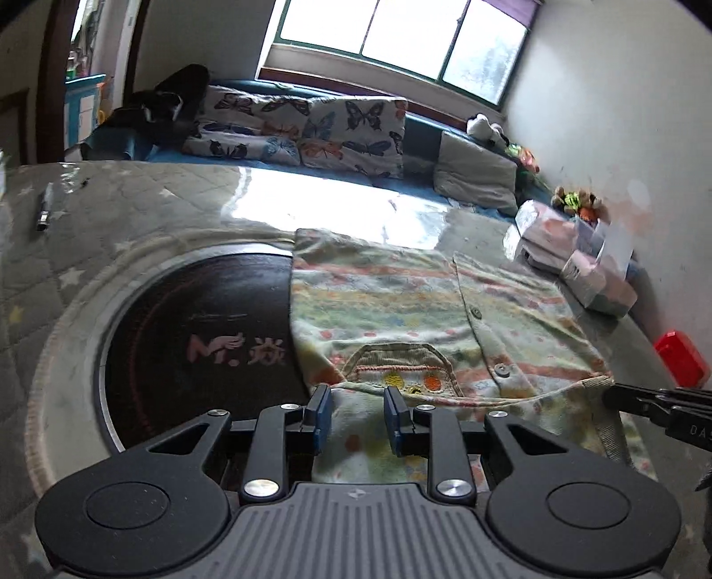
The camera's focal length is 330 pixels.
Operator: Based on this photo, what's the distance between the surface at x=246, y=75 and the surface at x=335, y=470?
Robot: 2071 mm
Operator: Who's closer to the camera, the surface at x=335, y=470 or the surface at x=410, y=420?
Robot: the surface at x=410, y=420
Operator: how far away is the surface at x=445, y=192 from the camera in this shot
Robot: 1798 mm
